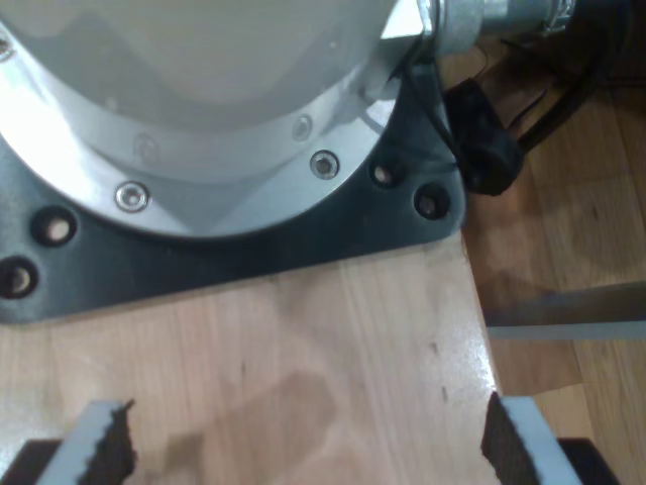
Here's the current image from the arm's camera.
Pixel (552, 408) is it farther from camera than pixel (68, 448)?
Answer: yes
Need the closer of the black mounting plate at (253, 258) and pixel (258, 183) to the camera.
Answer: pixel (258, 183)
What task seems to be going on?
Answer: No clear task; gripper is idle
Distance of pixel (104, 270) from the lens?
Answer: 17.3 cm
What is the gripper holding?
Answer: Nothing, it's empty
What depth would a depth sensor at the camera report for pixel (616, 371)?
Answer: 105.3 cm
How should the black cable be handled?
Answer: Avoid snagging or pulling it
